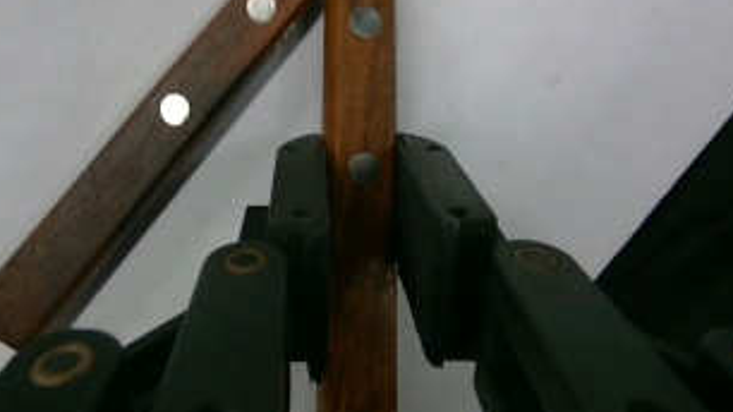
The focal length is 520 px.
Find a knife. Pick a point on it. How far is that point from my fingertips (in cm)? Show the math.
Where the fingertips would meet: pixel (360, 176), depth: about 11.4 cm
Knife: pixel (39, 291), depth: about 10.8 cm
Forward = object depth - fingertip depth = 10.8 - 11.4 = -0.6 cm
Right of the fingertips: about -6.7 cm
Down from the fingertips: about 2.4 cm
Straight-line distance = sqrt(forward^2 + right^2 + down^2) = sqrt((-0.6)^2 + (-6.7)^2 + 2.4^2) = 7.1 cm
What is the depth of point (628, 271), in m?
0.119
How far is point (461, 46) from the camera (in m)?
0.113
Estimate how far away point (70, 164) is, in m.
0.114
